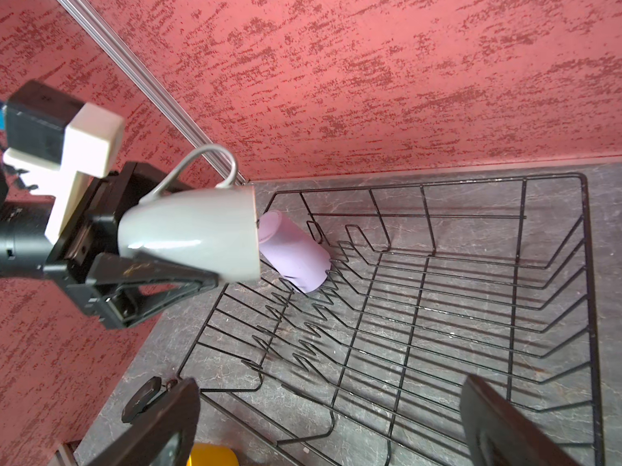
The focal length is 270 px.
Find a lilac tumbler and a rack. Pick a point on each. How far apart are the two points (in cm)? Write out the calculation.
Lilac tumbler: at (296, 256), depth: about 43.0 cm
Rack: at (457, 290), depth: about 39.0 cm
Gap across the image: about 23.7 cm
Depth gap = 43.0 - 39.0 = 4.0 cm
Straight-line distance = sqrt(gap across the image^2 + depth gap^2) = sqrt(23.7^2 + 4.0^2) = 24.0 cm
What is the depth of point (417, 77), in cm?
42.2
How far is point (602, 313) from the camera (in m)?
0.304
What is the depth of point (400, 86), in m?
0.444
